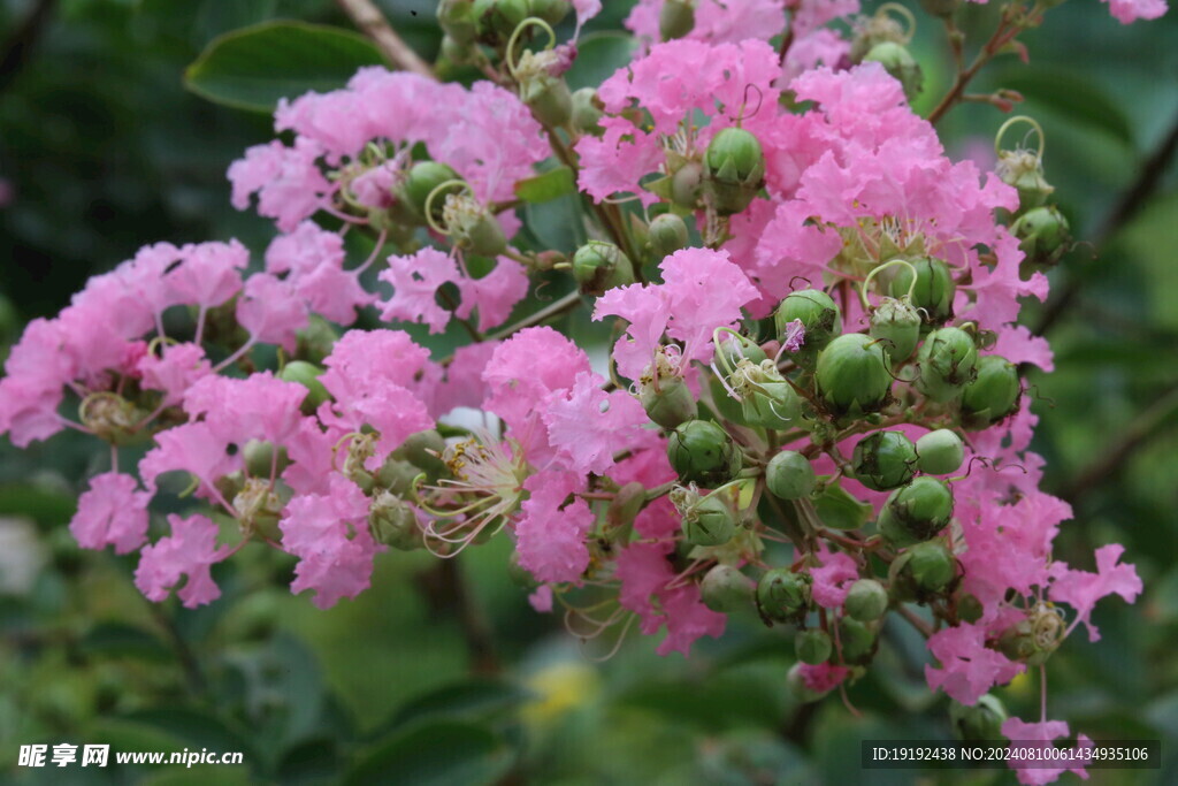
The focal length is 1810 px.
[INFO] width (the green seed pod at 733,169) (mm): 8
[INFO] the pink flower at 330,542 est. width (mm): 13
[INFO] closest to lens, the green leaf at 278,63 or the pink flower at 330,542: pink flower
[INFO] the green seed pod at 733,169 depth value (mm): 253
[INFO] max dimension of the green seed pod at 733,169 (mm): 12
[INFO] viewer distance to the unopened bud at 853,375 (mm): 231
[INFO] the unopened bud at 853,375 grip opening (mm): 10
